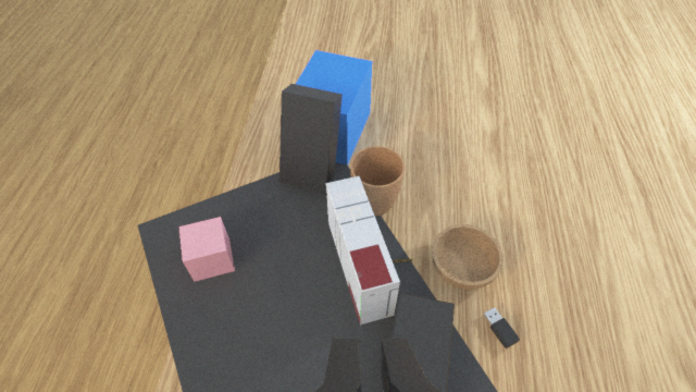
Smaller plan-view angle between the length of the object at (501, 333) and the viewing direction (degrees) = 26
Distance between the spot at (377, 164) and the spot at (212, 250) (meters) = 0.189
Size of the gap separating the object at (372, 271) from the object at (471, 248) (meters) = 0.050
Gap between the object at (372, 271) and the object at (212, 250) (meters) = 0.102
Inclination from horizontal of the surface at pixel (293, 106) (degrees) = 69
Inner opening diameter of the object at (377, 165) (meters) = 0.050
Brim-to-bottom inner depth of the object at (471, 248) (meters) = 0.017
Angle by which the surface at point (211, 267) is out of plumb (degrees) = 0
